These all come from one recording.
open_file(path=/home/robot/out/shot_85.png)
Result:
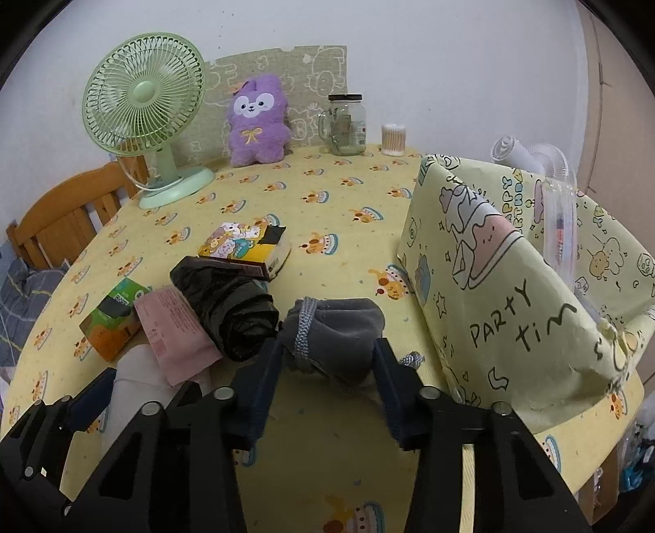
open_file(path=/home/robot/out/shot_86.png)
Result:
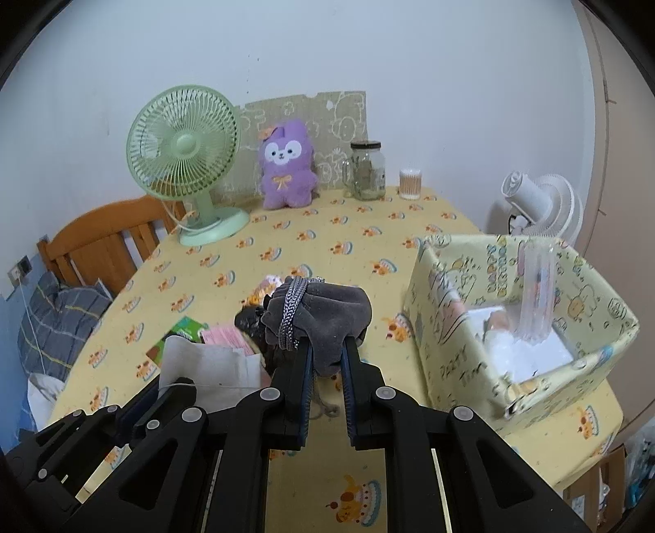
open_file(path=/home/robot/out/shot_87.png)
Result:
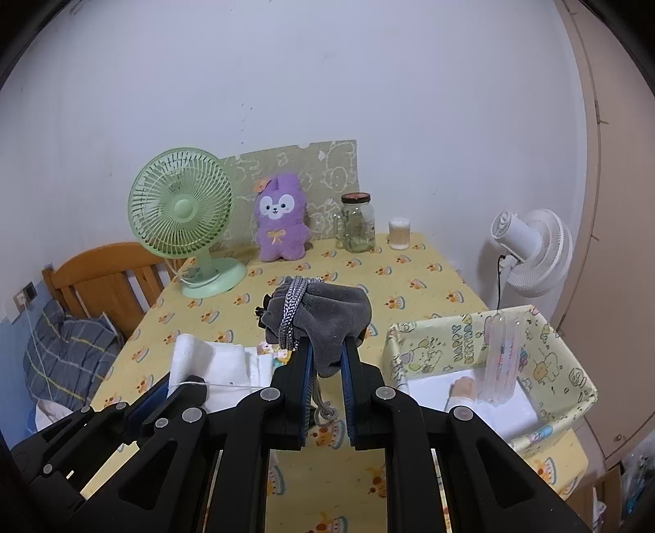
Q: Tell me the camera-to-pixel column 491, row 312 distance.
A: Approximately 0.237 m.
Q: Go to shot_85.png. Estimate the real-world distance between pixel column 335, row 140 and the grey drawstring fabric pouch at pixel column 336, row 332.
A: That's roughly 0.490 m.
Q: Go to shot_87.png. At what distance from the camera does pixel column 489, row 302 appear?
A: Pixel column 489, row 302 sits about 0.881 m away.
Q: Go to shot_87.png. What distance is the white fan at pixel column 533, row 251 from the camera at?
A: Close to 0.555 m.
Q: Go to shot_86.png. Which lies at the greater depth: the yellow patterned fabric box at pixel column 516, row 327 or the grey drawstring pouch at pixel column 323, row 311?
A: That would be the yellow patterned fabric box.
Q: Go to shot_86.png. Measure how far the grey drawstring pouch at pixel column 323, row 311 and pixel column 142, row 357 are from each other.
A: Somewhere around 0.271 m.
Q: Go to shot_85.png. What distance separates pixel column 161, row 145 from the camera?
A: Close to 0.311 m.
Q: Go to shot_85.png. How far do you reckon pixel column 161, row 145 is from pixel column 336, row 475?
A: Around 0.477 m, point to point.
